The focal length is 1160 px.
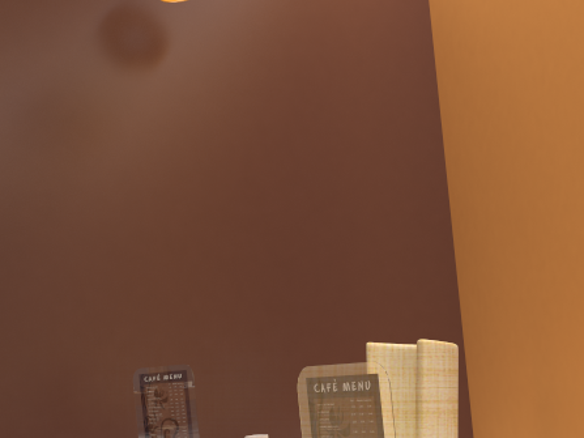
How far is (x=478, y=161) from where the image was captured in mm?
5218

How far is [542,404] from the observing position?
186 inches

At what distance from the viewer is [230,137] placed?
17.7 ft

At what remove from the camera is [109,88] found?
527cm

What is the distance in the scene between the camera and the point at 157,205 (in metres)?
5.27

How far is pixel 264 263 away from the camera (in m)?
5.36

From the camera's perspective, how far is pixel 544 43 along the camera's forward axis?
14.8 ft

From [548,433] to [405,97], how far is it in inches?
70.7

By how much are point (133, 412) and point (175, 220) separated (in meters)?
0.89

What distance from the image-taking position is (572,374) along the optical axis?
14.6 feet

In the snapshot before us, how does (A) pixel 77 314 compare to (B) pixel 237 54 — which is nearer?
(A) pixel 77 314

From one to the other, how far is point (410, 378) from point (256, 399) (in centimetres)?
112

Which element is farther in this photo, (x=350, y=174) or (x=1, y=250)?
(x=350, y=174)

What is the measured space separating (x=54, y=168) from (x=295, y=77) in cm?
121

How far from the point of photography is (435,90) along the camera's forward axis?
18.6 feet

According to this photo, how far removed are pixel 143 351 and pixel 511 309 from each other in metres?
1.63

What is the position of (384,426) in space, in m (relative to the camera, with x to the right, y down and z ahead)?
(0.15, 0.33, 1.83)

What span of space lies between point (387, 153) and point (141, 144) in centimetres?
117

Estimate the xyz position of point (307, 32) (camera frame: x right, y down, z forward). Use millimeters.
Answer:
(71, -872, 5548)

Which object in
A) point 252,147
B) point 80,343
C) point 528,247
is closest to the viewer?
point 528,247

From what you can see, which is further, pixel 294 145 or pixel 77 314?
pixel 294 145

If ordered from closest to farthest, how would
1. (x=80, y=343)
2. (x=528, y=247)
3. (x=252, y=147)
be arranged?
(x=528, y=247)
(x=80, y=343)
(x=252, y=147)

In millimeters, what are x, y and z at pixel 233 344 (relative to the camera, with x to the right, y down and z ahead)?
(-270, 574, 5278)
